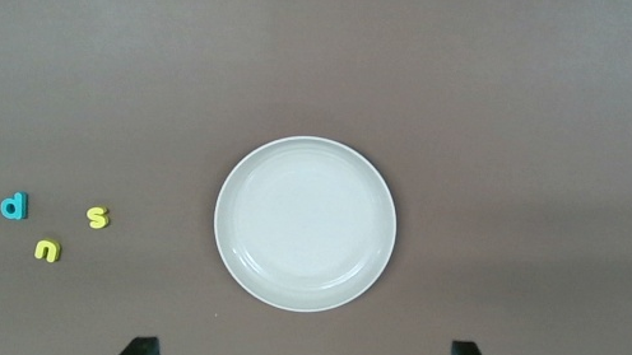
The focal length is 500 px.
the plate at pixel column 306, row 209 span across: 0.198 metres.
